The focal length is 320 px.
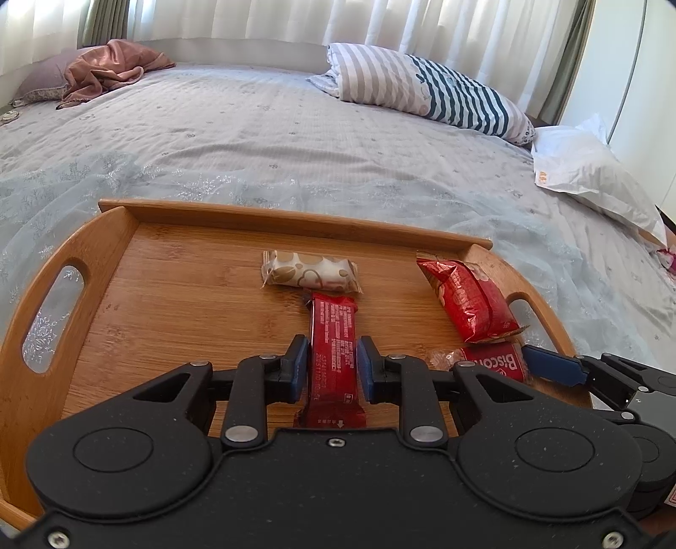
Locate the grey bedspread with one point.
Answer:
(262,139)

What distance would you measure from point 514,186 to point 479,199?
0.247 meters

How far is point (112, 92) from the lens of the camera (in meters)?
0.559

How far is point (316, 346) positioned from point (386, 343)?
0.052 metres

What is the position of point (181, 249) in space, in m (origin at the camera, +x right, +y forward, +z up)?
(-0.114, 0.211, 0.012)

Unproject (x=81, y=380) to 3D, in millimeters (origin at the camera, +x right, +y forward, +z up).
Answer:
(-137, 119, -61)

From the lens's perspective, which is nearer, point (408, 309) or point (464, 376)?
point (464, 376)

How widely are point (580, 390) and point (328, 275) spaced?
198 millimetres

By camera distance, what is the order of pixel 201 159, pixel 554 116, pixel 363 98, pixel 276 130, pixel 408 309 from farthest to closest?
pixel 554 116 → pixel 363 98 → pixel 276 130 → pixel 201 159 → pixel 408 309

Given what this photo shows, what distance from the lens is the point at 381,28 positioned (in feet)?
3.600

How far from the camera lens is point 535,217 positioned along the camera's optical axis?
0.483 metres

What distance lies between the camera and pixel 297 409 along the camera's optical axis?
14.6 cm

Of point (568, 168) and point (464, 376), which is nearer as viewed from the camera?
point (464, 376)

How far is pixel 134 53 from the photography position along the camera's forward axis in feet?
2.604

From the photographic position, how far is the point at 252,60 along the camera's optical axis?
45.54 inches

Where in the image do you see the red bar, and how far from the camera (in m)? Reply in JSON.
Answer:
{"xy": [334, 351], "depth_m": 0.161}

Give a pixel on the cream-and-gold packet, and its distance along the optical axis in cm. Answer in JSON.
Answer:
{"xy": [309, 274], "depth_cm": 20.5}

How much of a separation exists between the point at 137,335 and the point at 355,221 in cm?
18.5

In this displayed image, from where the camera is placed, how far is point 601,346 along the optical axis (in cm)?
23.8

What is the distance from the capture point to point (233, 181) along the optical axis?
0.309 meters
